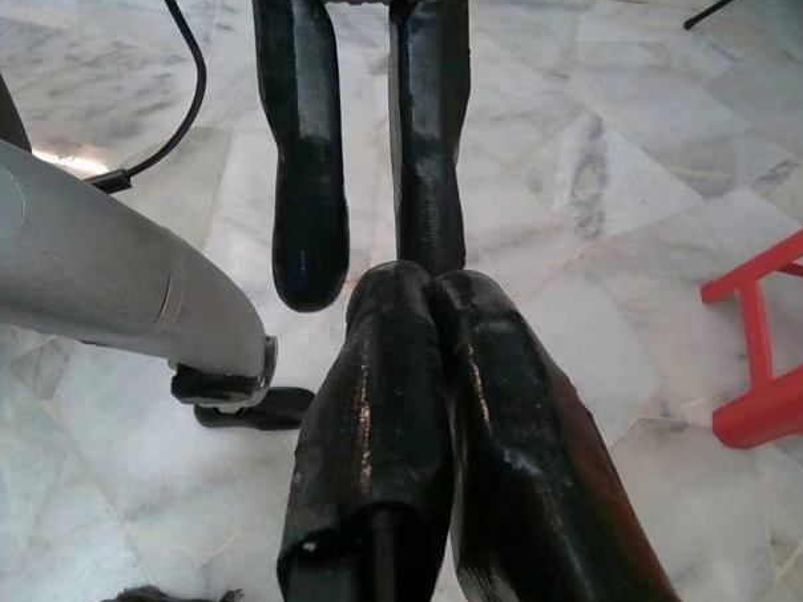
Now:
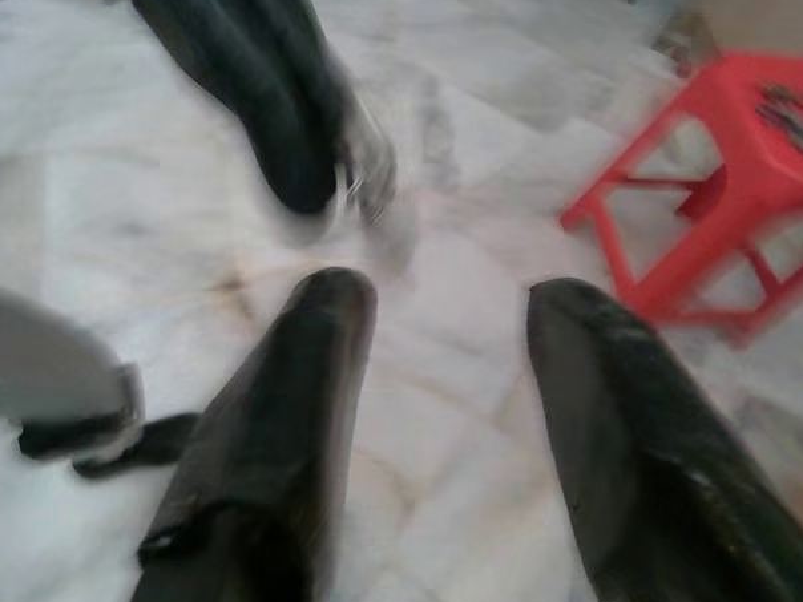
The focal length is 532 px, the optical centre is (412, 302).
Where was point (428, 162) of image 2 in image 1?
[574, 204]
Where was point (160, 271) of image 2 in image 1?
hidden
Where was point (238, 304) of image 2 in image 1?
hidden
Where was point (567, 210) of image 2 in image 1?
[712, 282]
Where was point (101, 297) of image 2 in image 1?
[251, 265]
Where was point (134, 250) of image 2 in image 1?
hidden
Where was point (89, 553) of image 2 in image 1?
[188, 486]
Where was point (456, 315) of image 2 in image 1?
[568, 362]
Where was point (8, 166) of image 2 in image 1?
[205, 137]
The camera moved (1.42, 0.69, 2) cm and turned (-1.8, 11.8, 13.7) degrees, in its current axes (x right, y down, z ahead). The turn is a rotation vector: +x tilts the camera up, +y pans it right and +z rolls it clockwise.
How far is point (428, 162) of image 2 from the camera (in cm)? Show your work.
In image 1: (574, 204)
Lens distortion: small
With the camera's turn undone = (574, 204) rotated by (1.8, -11.8, -13.7) degrees = (433, 169)
Shift in y = 169 - 162 = 7 px, too small to triangulate
Estimated depth: about 115.7 cm
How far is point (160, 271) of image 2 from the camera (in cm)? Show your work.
In image 1: hidden, so can't triangulate
Estimated depth: about 93.7 cm
